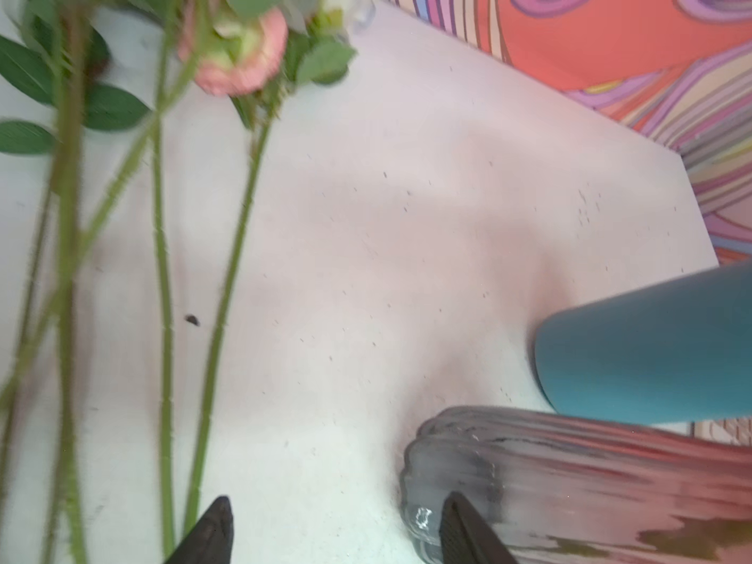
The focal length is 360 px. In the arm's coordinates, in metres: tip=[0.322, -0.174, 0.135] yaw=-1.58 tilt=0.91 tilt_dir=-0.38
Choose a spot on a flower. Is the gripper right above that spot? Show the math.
Flower: at (241, 60)
Spot straight below the gripper: (241, 485)
Error right in the picture ≈ -0.029 m
Error up in the picture ≈ 0.250 m
Picture right, in the arm's axes = (cos(yaw), sin(yaw)) = (cos(-1.58), sin(-1.58)) = (-0.009, -1.000)
Picture up, in the arm's axes = (-sin(yaw), cos(yaw)) = (1.000, -0.009)
Move = error right × picture right + error up × picture up = -0.029 × (-0.009, -1.000) + 0.250 × (1.000, -0.009) = (0.250, 0.027) m
New position = tip + move = (0.322, -0.174) + (0.250, 0.027) = (0.572, -0.147) m
Distance to move = √(0.250² + 0.027²) = 0.251 m
Lined up (within 0.02 m)? 0.251 ≥ 0.02, so no
